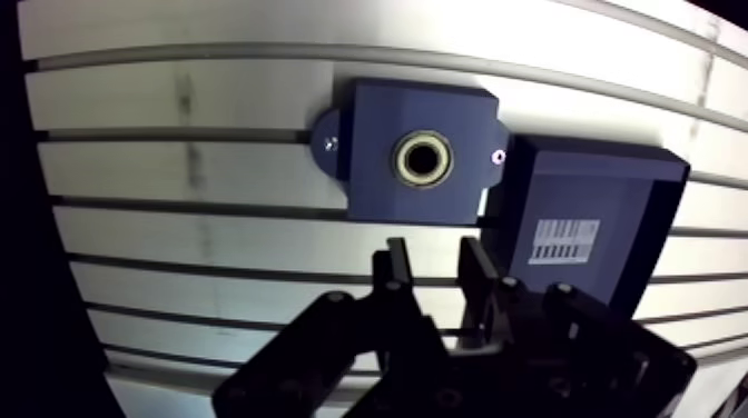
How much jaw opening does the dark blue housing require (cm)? 7.7
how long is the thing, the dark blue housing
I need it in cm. 11.2
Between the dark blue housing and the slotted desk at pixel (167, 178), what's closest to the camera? dark blue housing
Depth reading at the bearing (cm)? 22.3
